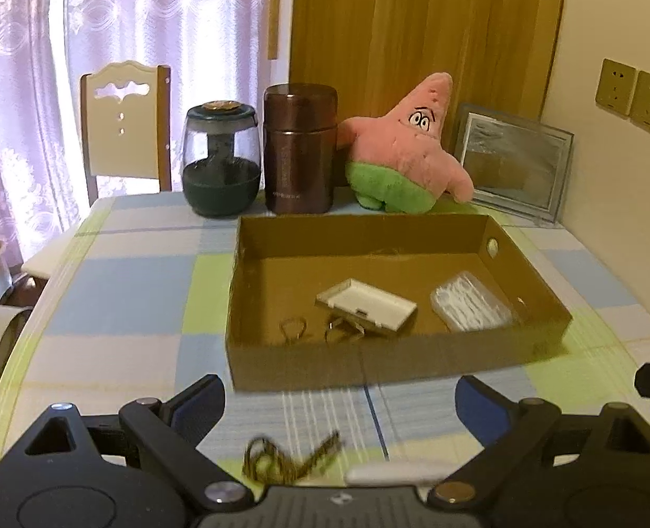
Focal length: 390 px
> Compared with the surface at (299, 73), is the surface at (647, 447) farther from the camera? Return JSON.
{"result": false}
> I'm trying to figure out if the surface at (215, 404) or the surface at (206, 247) is closer to the camera. Which? Return JSON.
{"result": "surface at (215, 404)"}
> what is distance of the surface at (579, 158) to the camera
Measure in inches. Return JSON.
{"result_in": 23.3}
> Okay, the surface at (471, 283) versus the surface at (107, 187): which one's closer to the camera? Return JSON.
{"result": "surface at (471, 283)"}
> Estimate the true distance between the surface at (215, 404) and the surface at (107, 187). Measure in inches. Return JSON.
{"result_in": 56.7}
